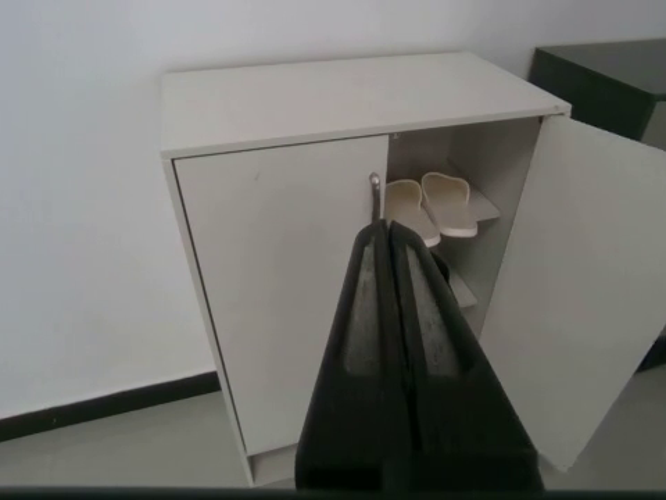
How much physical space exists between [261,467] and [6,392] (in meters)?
0.596

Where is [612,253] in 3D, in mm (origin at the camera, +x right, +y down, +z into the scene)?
(425, 5, 673)

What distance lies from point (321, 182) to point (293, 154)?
2.15 inches

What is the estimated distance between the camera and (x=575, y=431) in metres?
0.877

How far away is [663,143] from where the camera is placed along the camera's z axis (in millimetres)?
735

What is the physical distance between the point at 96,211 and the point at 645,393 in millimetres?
1493

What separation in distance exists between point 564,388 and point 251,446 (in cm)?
61.9

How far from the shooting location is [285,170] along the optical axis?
55.6cm

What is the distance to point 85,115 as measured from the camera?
0.751m

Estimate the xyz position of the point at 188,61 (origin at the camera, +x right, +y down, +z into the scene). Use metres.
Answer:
(-0.233, -0.303, 0.745)

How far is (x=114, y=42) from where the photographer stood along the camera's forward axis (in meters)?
0.704

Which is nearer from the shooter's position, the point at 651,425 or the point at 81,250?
the point at 81,250

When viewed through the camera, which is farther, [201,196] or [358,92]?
[358,92]

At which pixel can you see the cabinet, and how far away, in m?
[353, 96], 0.642 m

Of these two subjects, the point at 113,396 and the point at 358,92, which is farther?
the point at 113,396

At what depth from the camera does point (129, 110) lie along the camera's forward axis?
763 mm

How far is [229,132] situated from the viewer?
53.8cm

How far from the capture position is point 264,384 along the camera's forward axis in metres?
0.788
